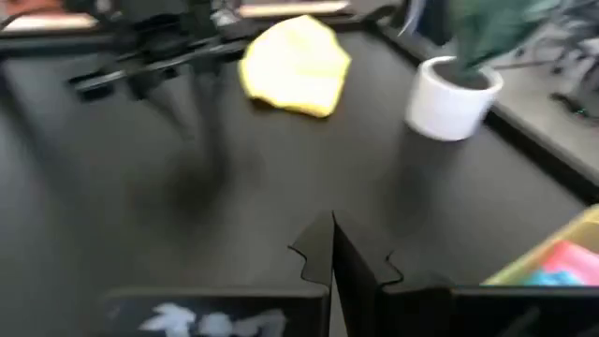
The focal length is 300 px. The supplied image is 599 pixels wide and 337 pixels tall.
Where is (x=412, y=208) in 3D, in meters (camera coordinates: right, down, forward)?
(0.120, 0.042, 0.326)

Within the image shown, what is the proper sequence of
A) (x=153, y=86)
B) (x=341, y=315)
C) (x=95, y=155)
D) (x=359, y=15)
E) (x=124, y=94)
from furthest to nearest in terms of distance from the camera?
(x=359, y=15) > (x=124, y=94) > (x=95, y=155) > (x=153, y=86) > (x=341, y=315)

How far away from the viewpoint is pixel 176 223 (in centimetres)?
29.3

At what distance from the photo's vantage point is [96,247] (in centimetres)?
26.9

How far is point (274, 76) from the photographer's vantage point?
1.522 feet

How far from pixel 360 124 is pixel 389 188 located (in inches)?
4.68

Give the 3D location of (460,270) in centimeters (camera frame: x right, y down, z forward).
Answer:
(14.8, 9.3, 27.8)

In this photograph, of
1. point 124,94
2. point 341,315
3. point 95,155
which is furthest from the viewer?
point 124,94

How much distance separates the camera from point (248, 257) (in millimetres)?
273

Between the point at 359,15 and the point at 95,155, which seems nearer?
the point at 95,155

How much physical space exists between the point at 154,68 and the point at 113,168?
0.407 ft

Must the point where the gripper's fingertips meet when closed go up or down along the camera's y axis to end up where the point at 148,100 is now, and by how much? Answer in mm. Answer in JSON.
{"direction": "up", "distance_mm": 86}

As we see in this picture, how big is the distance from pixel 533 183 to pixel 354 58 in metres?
0.357

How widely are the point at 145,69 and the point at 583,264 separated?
0.404 meters

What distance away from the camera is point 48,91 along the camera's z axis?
43.1 centimetres

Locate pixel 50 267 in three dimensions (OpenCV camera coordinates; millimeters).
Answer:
(-212, 82, 253)

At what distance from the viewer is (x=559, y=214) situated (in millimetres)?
331

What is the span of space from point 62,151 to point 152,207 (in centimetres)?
14.9

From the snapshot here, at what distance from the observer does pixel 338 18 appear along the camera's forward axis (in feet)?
2.199

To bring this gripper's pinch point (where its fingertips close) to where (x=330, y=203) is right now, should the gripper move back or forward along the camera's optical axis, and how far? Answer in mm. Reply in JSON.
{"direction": "forward", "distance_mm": 214}

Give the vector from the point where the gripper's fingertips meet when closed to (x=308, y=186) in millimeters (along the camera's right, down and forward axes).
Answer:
(-2, 1, 230)

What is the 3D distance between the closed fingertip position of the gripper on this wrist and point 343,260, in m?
0.026

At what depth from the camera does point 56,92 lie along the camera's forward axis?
1.415 ft

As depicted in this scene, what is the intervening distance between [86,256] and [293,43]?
1.278 ft

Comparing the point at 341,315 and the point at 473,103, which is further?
the point at 473,103

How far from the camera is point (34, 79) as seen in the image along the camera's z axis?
449 millimetres

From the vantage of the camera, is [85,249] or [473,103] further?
[473,103]
